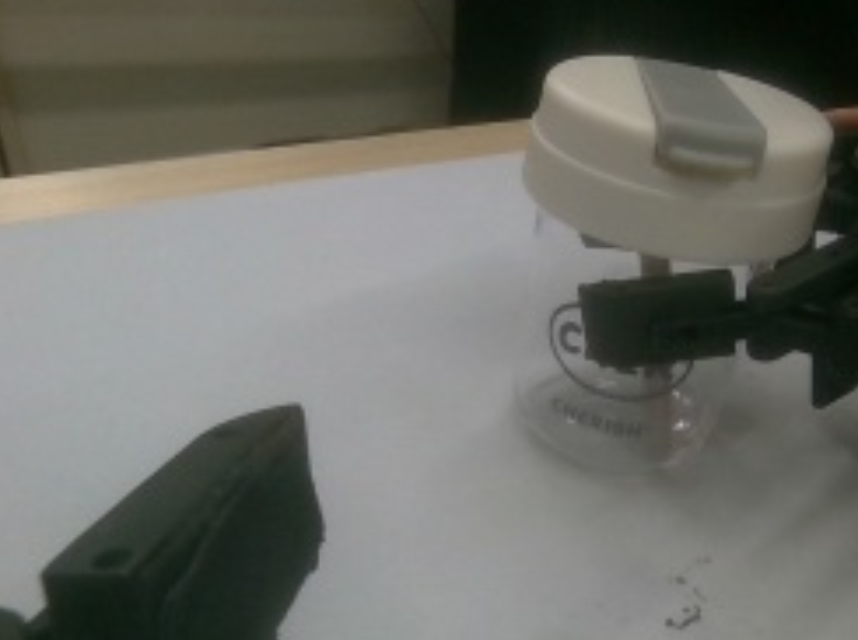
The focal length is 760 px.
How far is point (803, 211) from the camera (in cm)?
19.3
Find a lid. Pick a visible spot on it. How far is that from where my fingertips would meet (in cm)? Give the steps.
Where the fingertips would meet: at (607, 446), depth ≈ 11.4 cm
Lid: at (674, 162), depth ≈ 17.8 cm
Forward = object depth − fingertip depth = 17.8 − 11.4 = 6.4 cm
Right of the fingertips ≈ 2.1 cm
Down from the fingertips ≈ -6.2 cm
Distance = √(forward² + right² + down²) = √(6.4² + 2.1² + (-6.2)²) = 9.2 cm
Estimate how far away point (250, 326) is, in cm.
28.8
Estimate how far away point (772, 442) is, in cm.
28.1
